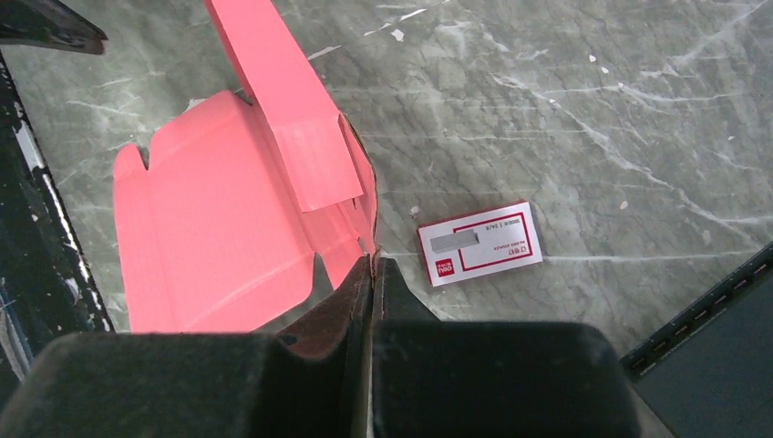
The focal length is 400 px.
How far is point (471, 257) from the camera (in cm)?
23.9
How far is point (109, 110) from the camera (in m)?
0.27
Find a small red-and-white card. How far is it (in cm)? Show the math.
Pixel: (479, 244)
Opposite edges: (424, 256), (534, 230)
Apparent size = √((534 - 424)² + (256 - 230)²) = 113 px
Real size ≈ 6.7 cm
Depth = focal length · real size / apparent size = 400 · 6.7 / 113 = 23.7 cm
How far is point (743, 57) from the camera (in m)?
0.24
